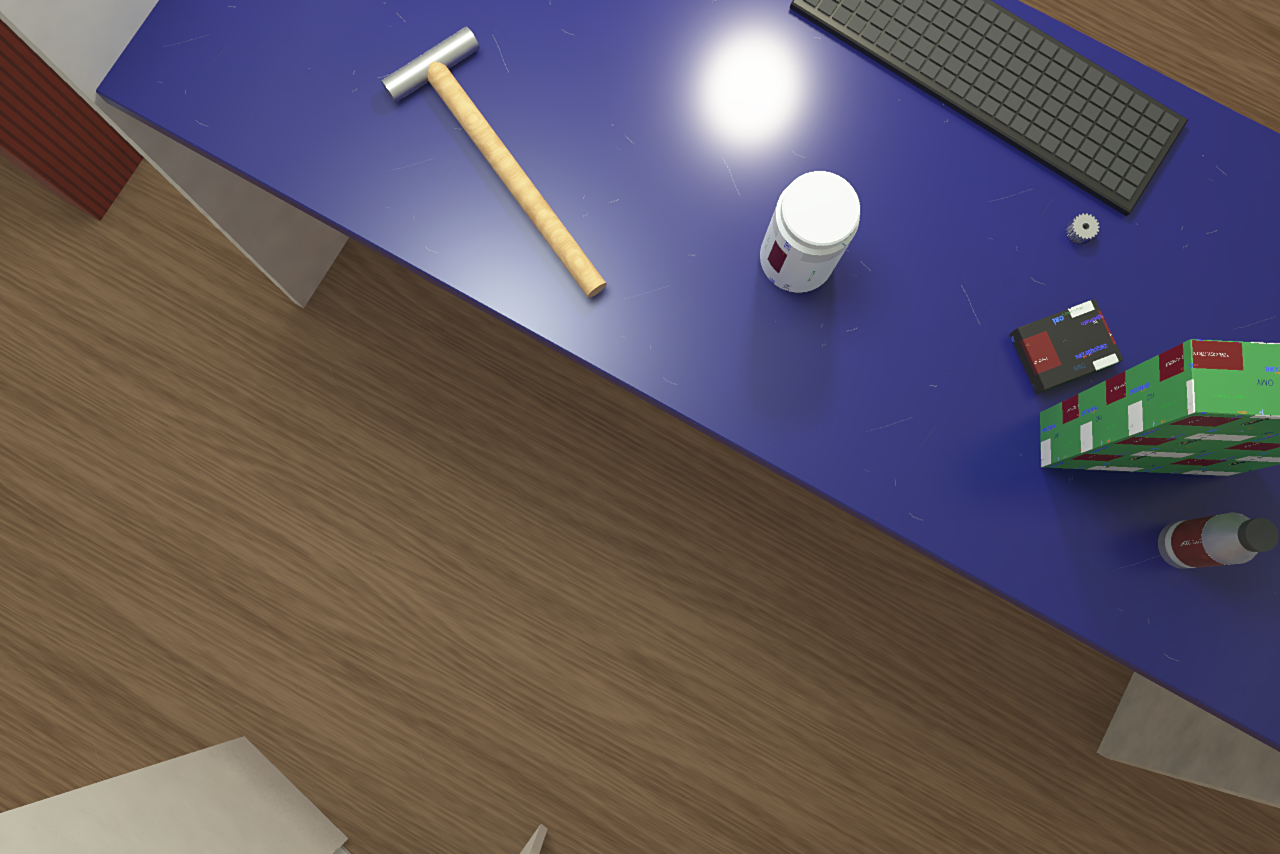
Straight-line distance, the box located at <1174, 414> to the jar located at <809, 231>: 13.9 inches.
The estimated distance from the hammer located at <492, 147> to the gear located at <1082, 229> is 24.9 inches.
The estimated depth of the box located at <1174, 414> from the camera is 33.9 inches.
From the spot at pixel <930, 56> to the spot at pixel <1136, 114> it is 9.1 inches.
